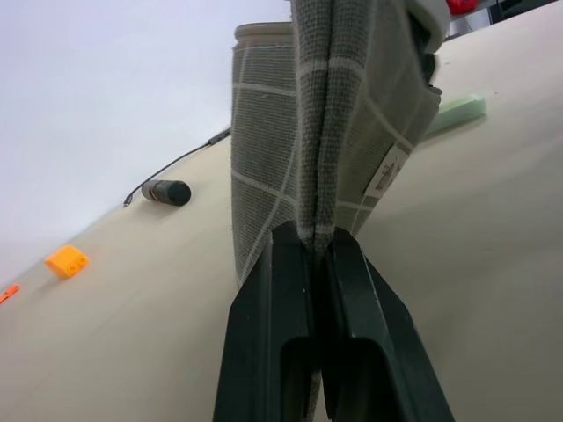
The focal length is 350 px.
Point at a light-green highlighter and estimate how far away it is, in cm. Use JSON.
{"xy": [456, 112], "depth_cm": 28.0}
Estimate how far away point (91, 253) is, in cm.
49.1
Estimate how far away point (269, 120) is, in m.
0.125
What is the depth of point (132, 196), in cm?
68.0
